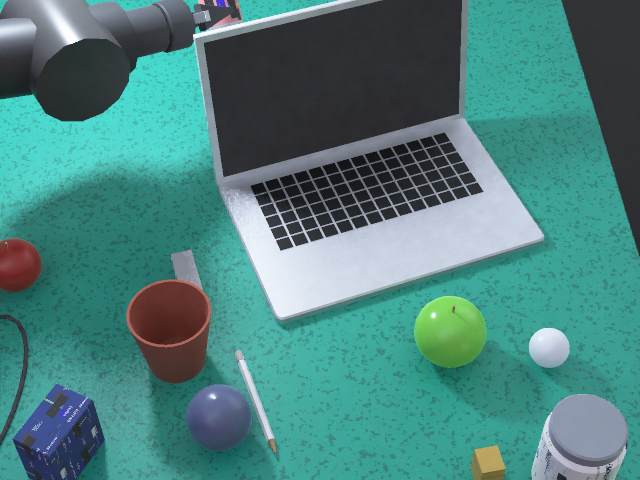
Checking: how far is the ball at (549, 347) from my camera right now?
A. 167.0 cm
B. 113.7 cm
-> B.
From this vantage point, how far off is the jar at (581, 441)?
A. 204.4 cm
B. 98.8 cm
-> B.
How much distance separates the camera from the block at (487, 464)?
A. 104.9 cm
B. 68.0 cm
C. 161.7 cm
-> A.
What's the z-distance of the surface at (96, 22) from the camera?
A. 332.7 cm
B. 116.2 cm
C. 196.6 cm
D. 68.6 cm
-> B.
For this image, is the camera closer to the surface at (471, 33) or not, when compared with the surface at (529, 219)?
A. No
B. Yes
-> A.
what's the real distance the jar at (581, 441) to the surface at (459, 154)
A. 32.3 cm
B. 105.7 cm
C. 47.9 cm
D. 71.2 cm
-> C.
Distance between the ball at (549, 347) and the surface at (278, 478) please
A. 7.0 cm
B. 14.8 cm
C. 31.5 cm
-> C.
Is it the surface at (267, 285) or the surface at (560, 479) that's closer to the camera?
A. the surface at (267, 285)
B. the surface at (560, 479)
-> B.
